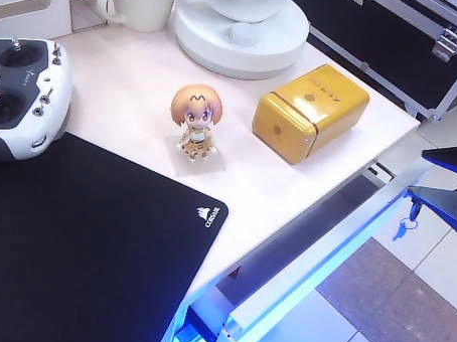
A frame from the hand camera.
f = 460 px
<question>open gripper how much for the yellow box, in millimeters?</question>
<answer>89</answer>
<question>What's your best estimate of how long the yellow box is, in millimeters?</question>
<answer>144</answer>
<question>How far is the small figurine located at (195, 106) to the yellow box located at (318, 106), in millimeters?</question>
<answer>169</answer>
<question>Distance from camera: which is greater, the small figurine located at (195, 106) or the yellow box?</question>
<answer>yellow box</answer>
